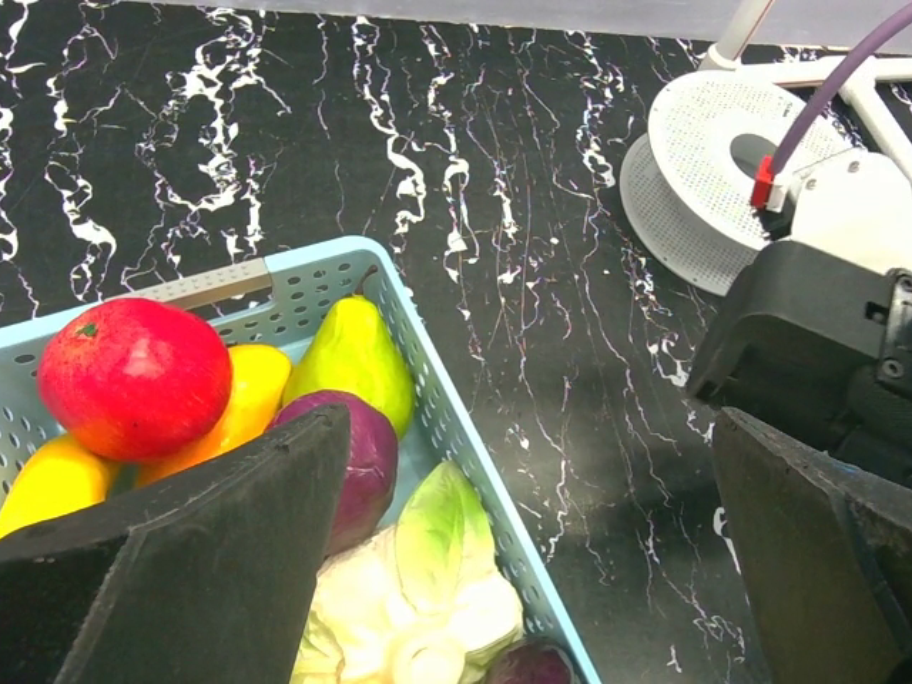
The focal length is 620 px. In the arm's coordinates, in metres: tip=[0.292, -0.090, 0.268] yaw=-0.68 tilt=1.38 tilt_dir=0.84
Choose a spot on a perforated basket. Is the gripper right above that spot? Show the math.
Perforated basket: pixel (311, 274)
Where the gripper would land: (444, 545)
Gap right in the picture ≈ -0.085 m
Gap up in the picture ≈ 0.147 m
Picture right, in the arm's axes = (cos(yaw), sin(yaw)) = (cos(-0.68), sin(-0.68)) = (0.778, -0.629)
Picture up, in the arm's axes = (-sin(yaw), cos(yaw)) = (0.629, 0.778)
Move = gap right · picture right + gap up · picture up = -0.085 · (0.778, -0.629) + 0.147 · (0.629, 0.778) = (0.026, 0.168) m
Target = tip + move = (0.292, -0.090) + (0.026, 0.168) = (0.318, 0.078) m
Length of the move = √(0.026² + 0.168²) = 0.170 m
Lined up (within 0.02 m)? 0.170 ≥ 0.02, so no
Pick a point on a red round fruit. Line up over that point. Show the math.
Red round fruit: pixel (134, 374)
Where the gripper would land: (444, 545)
Gap right in the picture ≈ -0.142 m
Gap up in the picture ≈ 0.060 m
Picture right, in the arm's axes = (cos(yaw), sin(yaw)) = (cos(-0.68), sin(-0.68)) = (0.778, -0.629)
Picture up, in the arm's axes = (-sin(yaw), cos(yaw)) = (0.629, 0.778)
Move = gap right · picture right + gap up · picture up = -0.142 · (0.778, -0.629) + 0.060 · (0.629, 0.778) = (-0.073, 0.136) m
Target = tip + move = (0.292, -0.090) + (-0.073, 0.136) = (0.219, 0.046) m
Length of the move = √((-0.073)² + 0.136²) = 0.154 m
Lined up already (within 0.02 m)? 0.154 ≥ 0.02, so no
